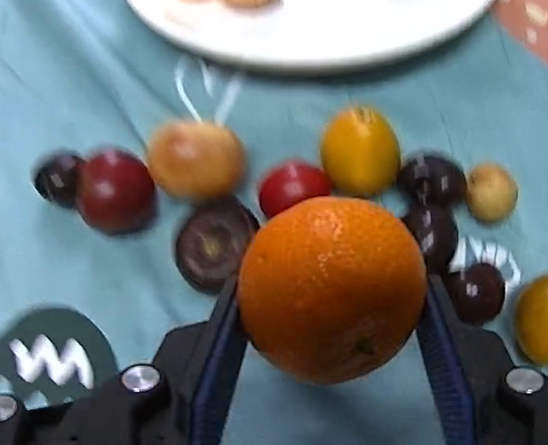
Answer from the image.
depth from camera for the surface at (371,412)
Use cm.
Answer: 19.2 cm.
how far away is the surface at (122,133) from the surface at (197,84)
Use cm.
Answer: 4.9 cm.
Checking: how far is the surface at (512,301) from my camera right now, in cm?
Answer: 20.6 cm.
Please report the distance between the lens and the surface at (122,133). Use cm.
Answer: 25.2 cm.
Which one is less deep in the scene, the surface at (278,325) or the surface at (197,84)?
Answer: The surface at (278,325).
